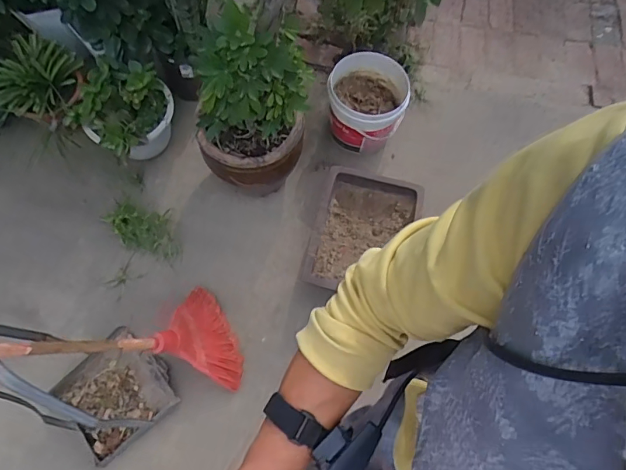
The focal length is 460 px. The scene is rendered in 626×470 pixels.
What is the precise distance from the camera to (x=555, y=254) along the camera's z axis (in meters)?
0.208

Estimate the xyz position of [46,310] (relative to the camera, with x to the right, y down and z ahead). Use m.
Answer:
(-0.833, 0.234, 1.456)

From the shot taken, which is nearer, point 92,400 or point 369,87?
point 92,400

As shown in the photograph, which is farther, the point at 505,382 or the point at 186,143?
the point at 186,143

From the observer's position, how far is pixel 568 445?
220mm

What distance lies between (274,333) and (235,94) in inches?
27.76

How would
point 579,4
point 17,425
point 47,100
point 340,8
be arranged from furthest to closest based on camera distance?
point 579,4 > point 340,8 > point 47,100 > point 17,425

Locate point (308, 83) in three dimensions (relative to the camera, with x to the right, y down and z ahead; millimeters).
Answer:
(-12, -421, 1271)

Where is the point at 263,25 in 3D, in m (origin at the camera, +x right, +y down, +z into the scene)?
(-0.122, -0.513, 1.119)

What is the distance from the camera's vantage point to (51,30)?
150.4 cm

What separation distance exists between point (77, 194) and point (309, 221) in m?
0.813

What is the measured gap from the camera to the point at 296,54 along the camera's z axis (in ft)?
4.038

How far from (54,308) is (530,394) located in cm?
154.0

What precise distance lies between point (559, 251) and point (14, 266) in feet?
5.122

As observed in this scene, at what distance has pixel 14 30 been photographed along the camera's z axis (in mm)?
1604

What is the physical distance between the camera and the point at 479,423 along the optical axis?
0.256 meters

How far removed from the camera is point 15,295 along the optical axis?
1.432 metres

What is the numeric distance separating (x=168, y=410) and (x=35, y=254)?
0.618 metres

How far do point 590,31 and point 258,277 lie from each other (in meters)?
1.994

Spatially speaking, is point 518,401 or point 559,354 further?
point 518,401

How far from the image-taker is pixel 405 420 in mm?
508

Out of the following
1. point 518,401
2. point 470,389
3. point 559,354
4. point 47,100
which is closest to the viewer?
point 559,354

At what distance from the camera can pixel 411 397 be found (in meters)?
0.508
